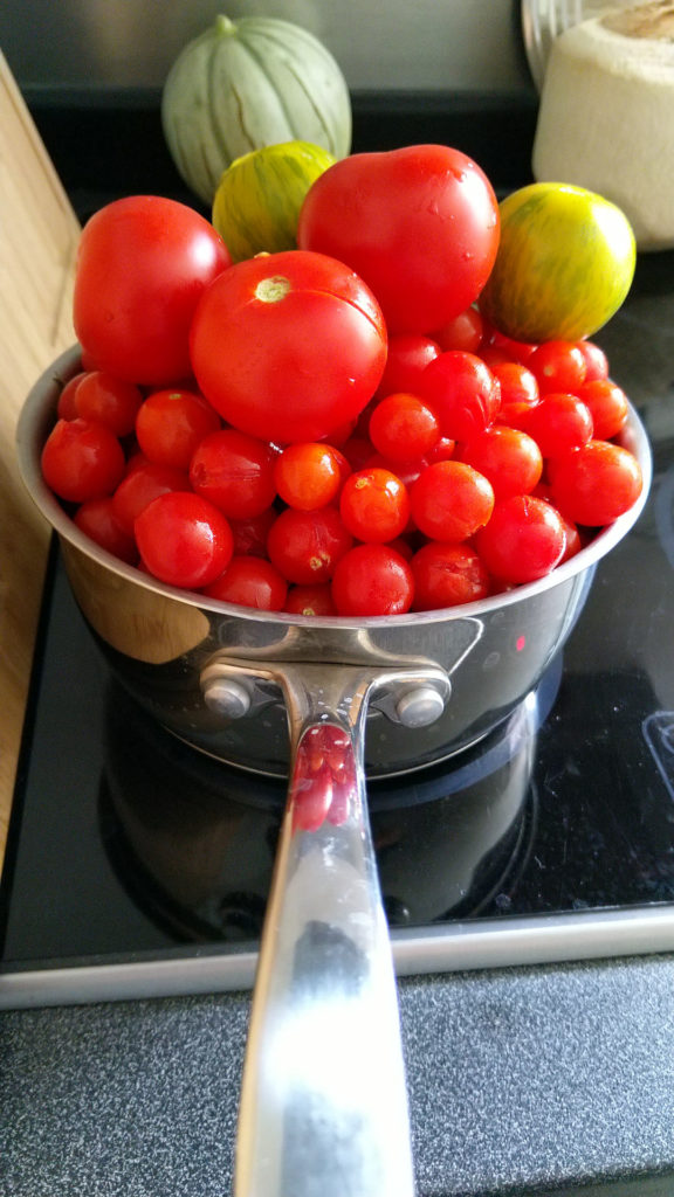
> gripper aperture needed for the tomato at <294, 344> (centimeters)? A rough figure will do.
6
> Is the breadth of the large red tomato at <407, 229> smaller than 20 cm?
yes
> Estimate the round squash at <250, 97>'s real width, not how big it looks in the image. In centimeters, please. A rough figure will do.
11
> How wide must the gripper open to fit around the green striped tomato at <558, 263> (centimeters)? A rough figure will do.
5
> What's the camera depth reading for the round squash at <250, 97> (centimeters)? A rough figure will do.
66
